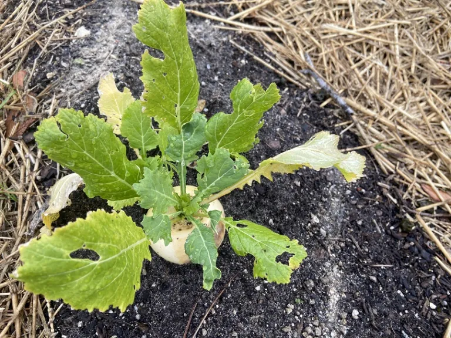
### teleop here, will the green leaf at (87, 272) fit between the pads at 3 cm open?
no

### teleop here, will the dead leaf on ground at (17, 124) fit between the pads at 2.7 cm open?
no

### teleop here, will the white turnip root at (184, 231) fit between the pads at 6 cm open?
no

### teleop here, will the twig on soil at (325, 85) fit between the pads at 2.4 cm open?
yes

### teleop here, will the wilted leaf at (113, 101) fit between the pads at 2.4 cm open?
no

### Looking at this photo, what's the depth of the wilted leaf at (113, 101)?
24.3 in

